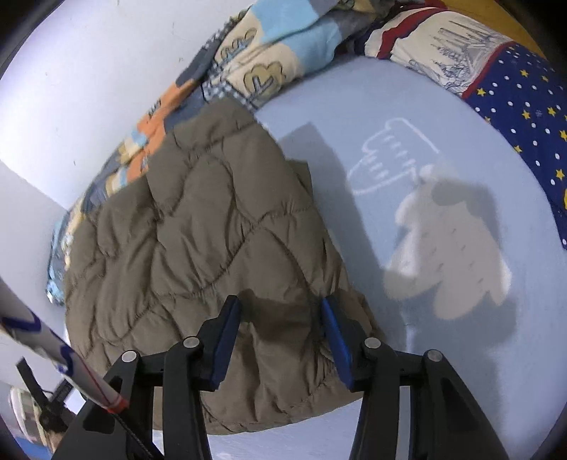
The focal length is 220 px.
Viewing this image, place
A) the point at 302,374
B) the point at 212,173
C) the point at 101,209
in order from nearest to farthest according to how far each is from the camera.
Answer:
the point at 302,374, the point at 212,173, the point at 101,209

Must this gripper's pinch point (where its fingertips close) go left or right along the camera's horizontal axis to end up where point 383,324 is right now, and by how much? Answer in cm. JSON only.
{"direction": "right", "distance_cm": 7.8}

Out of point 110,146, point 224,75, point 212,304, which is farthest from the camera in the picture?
point 110,146

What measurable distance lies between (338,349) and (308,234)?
0.072m

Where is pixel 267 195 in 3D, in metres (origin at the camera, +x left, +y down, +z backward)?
(0.007, -0.031, -0.143)

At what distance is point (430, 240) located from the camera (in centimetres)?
14.6

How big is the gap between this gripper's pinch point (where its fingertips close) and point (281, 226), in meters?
0.046

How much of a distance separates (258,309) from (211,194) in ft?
0.295

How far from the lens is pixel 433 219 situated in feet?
0.495

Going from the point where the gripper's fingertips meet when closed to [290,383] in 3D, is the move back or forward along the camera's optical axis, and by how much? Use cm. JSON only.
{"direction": "back", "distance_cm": 2.6}

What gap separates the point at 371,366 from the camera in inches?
2.52

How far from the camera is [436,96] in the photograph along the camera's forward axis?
20.1 cm

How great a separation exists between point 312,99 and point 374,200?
9.64 inches

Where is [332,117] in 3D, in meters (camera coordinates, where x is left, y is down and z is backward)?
(-0.078, -0.178, -0.268)

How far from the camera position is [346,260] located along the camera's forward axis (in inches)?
6.96

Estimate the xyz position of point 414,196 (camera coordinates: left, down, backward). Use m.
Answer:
(-0.125, -0.042, -0.168)

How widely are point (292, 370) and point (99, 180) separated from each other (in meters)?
0.639

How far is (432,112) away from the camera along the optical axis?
193mm

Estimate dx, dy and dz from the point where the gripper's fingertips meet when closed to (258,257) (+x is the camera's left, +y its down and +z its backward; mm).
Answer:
(13, -27, -2)

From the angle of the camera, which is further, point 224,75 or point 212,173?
point 224,75

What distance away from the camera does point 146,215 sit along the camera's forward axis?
183mm

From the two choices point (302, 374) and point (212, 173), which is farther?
point (212, 173)

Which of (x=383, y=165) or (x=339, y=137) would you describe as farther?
(x=339, y=137)

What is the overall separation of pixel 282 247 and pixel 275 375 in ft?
0.250

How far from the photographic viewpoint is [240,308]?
115 mm

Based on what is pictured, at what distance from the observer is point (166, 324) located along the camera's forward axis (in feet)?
0.427

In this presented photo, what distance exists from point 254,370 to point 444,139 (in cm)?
28.5
